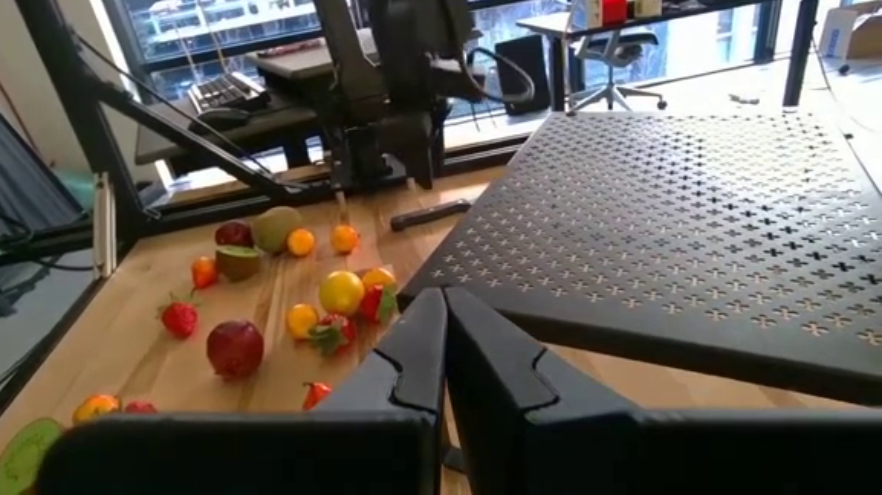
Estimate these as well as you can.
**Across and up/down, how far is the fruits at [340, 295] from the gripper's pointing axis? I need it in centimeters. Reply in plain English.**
Aligning the claw with the fruits at [340, 295] in gripper coordinates takes 7.0 cm to the left and 16.6 cm down.

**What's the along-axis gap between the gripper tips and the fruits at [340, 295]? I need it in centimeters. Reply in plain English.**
Looks like 30.6 cm.

